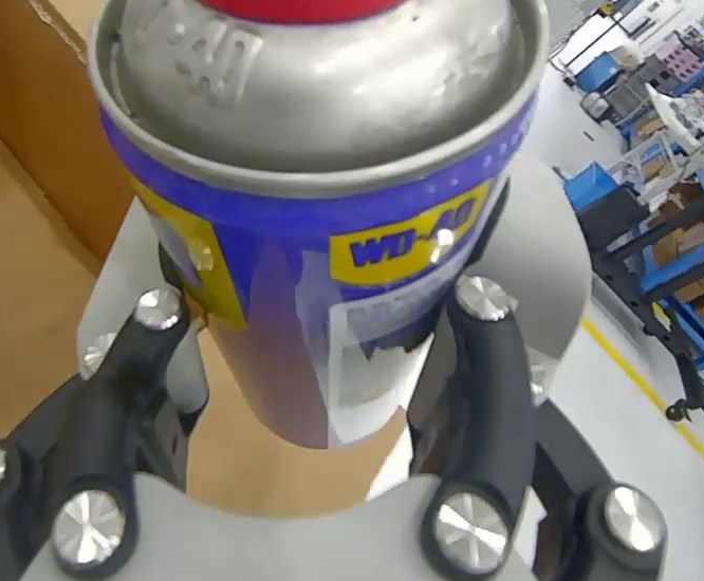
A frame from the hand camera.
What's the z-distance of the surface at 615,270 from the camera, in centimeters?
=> Roughly 260.3 cm.
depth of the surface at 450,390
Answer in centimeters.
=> Roughly 8.8 cm.
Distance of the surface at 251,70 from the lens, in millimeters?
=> Roughly 55 mm.
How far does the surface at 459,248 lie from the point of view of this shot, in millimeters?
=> Roughly 84 mm.
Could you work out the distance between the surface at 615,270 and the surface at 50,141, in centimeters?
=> Roughly 270.1 cm.
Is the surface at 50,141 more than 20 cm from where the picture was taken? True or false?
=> True.
